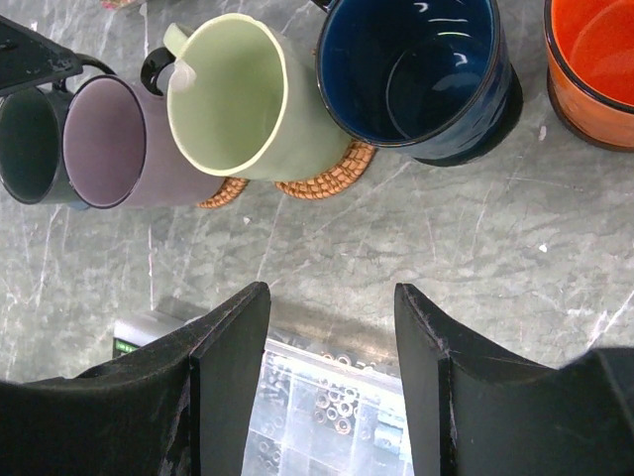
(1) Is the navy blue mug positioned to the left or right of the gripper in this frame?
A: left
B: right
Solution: B: right
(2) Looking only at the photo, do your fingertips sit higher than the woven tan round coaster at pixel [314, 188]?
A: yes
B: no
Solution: B: no
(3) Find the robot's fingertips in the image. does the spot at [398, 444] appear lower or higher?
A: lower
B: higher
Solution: A: lower
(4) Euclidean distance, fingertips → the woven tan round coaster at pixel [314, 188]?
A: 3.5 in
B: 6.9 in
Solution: B: 6.9 in
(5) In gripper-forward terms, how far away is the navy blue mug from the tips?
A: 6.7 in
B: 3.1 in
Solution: A: 6.7 in
